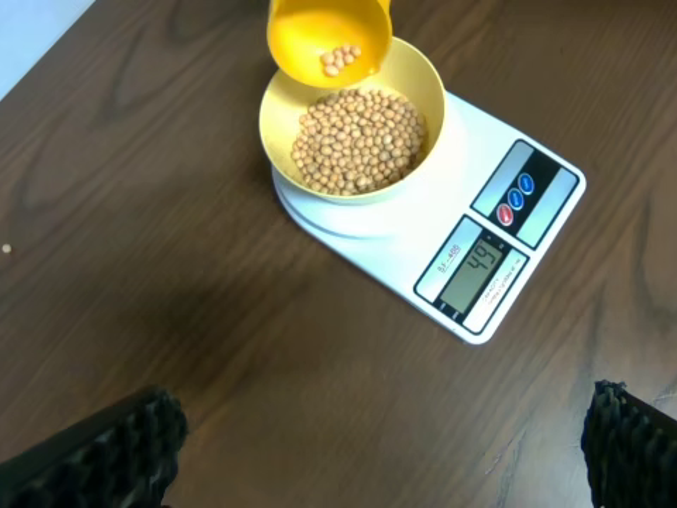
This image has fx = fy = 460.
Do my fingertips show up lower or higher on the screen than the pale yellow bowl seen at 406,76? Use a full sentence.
In the camera image, the fingertips appear lower than the pale yellow bowl seen at 406,76.
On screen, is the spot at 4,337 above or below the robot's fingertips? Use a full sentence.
In the photo, the spot at 4,337 is above the robot's fingertips.
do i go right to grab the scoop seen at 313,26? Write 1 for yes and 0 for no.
0
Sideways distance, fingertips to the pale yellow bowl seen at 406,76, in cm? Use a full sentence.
The lateral move that lines the hand up with the pale yellow bowl seen at 406,76 is 1.3 cm to the right.
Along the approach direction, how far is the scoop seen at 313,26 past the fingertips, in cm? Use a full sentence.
The forward distance from the fingertips along the gripper's pointing direction to the scoop seen at 313,26 is 19.8 cm.
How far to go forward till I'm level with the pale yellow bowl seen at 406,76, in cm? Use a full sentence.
The pale yellow bowl seen at 406,76 lies ahead of the gripper tips, along the gripper axis, by 26.5 cm.
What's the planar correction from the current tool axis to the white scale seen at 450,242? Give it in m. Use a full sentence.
In the gripper frame, pointing the fingers straight at the white scale seen at 450,242 calls for a shift of 0.044 m to the right and 0.060 m down.
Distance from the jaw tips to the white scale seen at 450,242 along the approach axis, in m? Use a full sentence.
Counting only the direction the gripper points, the white scale seen at 450,242 is ahead of the jaw tips by 0.220 m.
